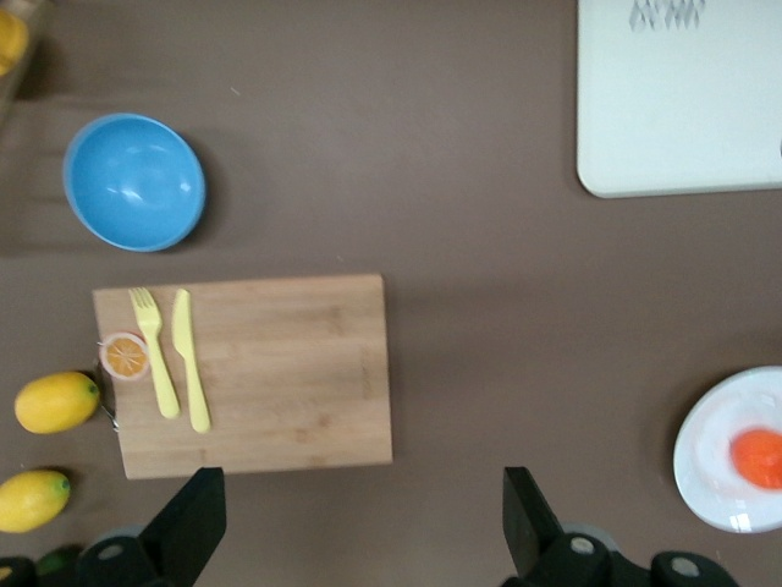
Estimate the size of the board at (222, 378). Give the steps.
True size ≈ 33.1 cm
Edge pixels: (108, 385), (387, 368)
Size in pixels = √((387 − 108)² + (385 − 368)²) = 280 px
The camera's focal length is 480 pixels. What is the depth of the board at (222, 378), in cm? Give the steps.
Depth = focal length × true size / size in pixels = 480 × 33.1 / 280 = 56.7 cm
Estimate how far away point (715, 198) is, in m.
0.563
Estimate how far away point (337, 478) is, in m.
0.607
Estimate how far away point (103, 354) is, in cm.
54.5
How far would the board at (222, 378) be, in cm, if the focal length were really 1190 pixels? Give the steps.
Depth = focal length × true size / size in pixels = 1190 × 33.1 / 280 = 140.7 cm
